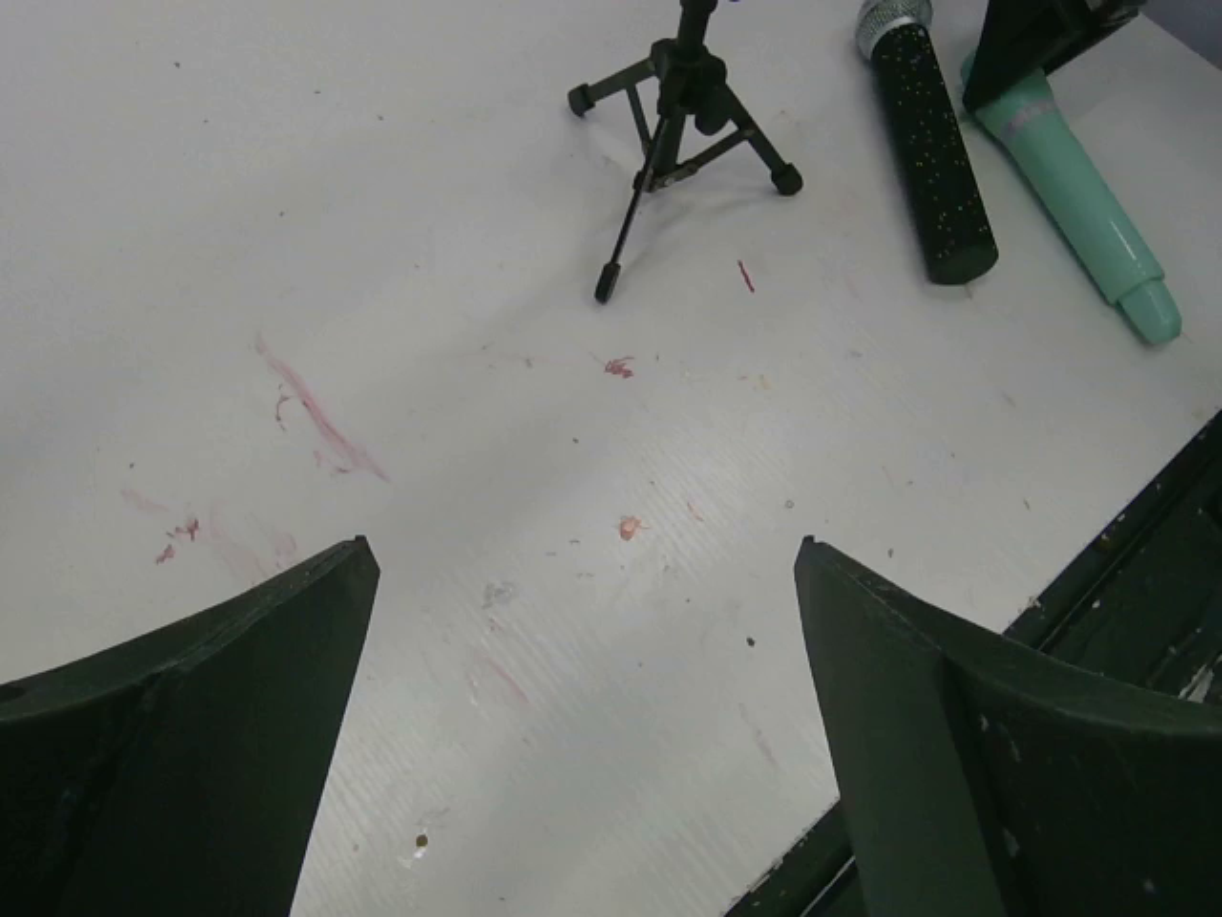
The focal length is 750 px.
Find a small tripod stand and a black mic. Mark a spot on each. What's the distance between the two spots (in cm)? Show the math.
Small tripod stand: pixel (694, 90), depth ≈ 38.0 cm
Black mic: pixel (909, 81), depth ≈ 48.4 cm
Gap across the image ≈ 16.4 cm
Depth gap = 48.4 − 38.0 = 10.4 cm
Straight-line distance = √(gap across the image² + depth gap²) = √(16.4² + 10.4²) = 19.4 cm
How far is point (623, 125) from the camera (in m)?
0.49
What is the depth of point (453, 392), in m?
0.40
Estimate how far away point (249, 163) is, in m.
0.44
